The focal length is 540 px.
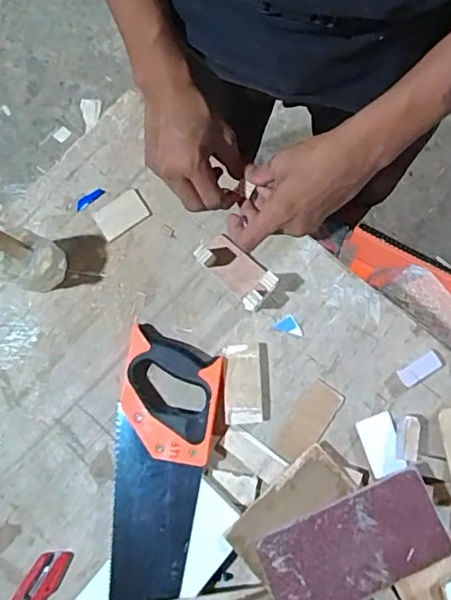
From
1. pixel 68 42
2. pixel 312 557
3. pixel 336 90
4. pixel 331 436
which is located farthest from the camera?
pixel 68 42

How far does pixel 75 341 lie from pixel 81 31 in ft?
3.715

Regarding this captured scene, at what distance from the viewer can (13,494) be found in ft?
2.205

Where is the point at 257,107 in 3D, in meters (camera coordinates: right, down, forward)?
(0.052, -0.318, 0.851)

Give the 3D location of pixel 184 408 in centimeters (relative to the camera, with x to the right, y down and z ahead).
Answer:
(-4.7, 12.7, 66.9)

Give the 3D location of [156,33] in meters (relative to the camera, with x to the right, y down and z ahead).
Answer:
(-0.062, -0.238, 0.458)

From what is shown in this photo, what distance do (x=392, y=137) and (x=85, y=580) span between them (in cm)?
58.1

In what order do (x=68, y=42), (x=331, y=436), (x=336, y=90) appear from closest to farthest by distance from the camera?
(x=336, y=90)
(x=331, y=436)
(x=68, y=42)

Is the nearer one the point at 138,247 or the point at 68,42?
the point at 138,247

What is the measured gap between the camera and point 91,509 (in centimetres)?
66.7

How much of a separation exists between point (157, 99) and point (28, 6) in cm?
126.9

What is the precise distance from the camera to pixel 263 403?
65.4 cm

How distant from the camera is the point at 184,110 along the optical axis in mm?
482

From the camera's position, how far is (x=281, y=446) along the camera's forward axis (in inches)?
25.90

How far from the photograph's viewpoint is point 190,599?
2.048 feet

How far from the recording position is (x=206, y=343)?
0.677m

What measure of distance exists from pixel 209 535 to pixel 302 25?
0.537 metres

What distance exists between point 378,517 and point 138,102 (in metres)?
0.580

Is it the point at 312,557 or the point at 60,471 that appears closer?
the point at 312,557

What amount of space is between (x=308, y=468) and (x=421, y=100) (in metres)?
0.422

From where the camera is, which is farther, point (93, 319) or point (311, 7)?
point (93, 319)

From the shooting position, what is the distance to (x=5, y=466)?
2.215 feet

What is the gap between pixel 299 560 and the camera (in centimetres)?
59.3
